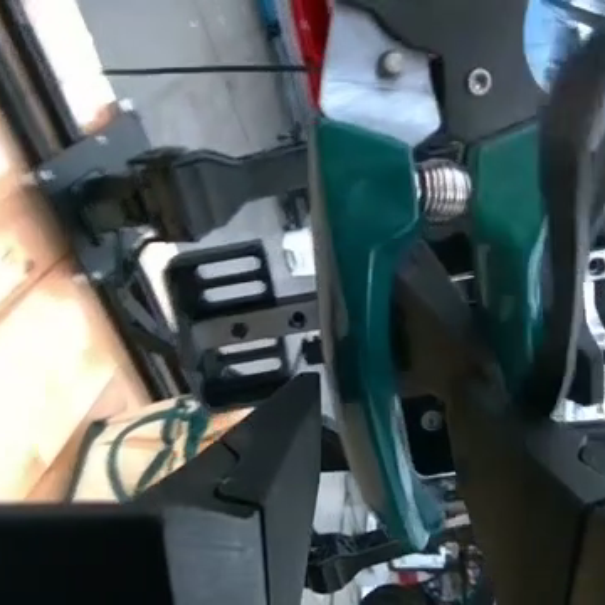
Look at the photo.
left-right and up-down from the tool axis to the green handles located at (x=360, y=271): left 0.6 cm, up 2.6 cm
